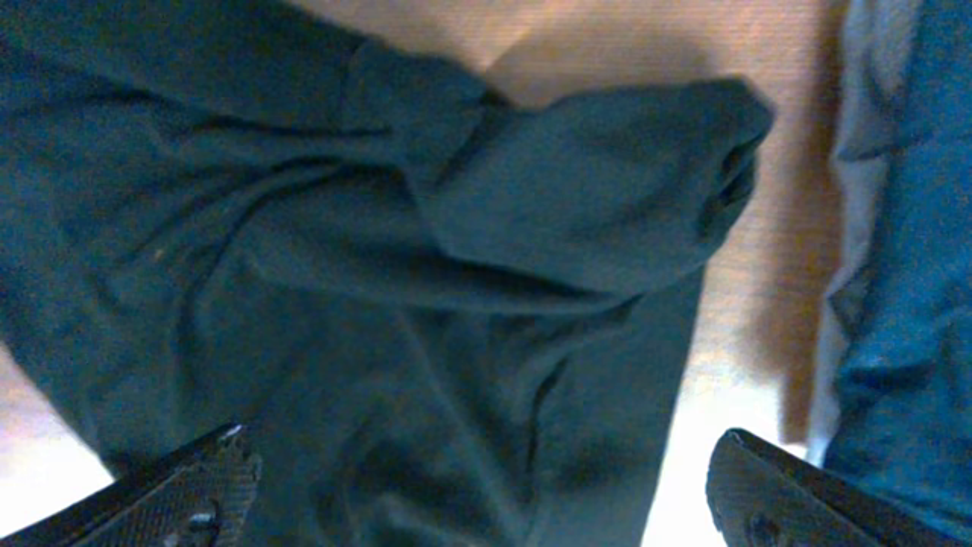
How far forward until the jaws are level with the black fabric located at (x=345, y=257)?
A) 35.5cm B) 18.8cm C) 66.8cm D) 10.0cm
B
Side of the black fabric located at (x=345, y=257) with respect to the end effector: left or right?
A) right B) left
B
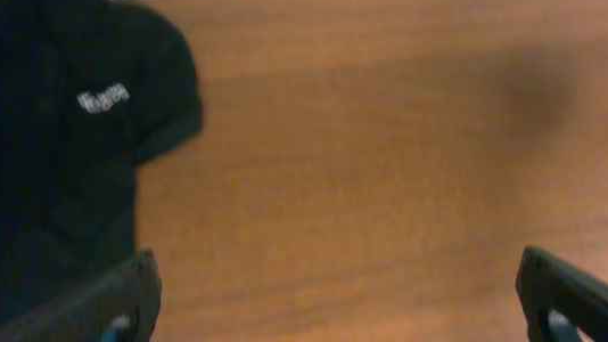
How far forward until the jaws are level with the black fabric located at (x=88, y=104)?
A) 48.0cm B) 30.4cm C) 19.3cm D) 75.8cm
B
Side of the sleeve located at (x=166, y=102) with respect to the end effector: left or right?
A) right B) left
B
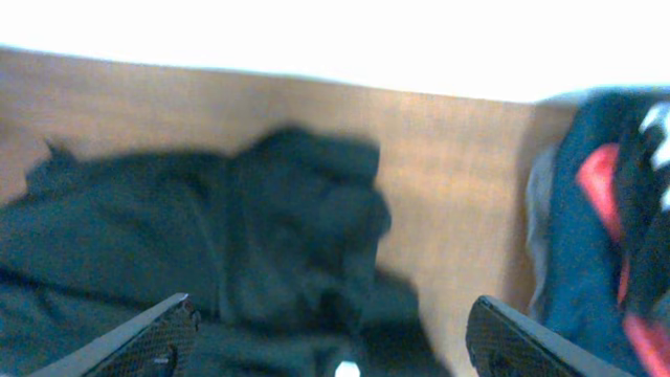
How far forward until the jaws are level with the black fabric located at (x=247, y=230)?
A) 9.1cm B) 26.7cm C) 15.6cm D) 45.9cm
B
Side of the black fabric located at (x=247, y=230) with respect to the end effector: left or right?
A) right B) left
B
